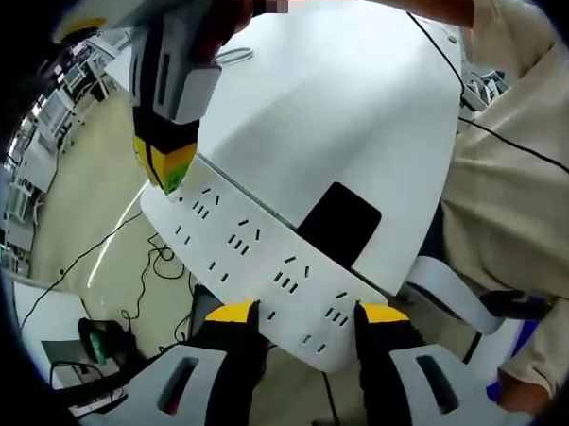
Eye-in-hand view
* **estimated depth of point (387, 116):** 18.7 cm
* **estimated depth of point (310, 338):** 11.5 cm
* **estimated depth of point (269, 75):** 21.6 cm
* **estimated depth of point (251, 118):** 18.9 cm
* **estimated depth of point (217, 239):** 13.8 cm
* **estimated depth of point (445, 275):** 21.4 cm
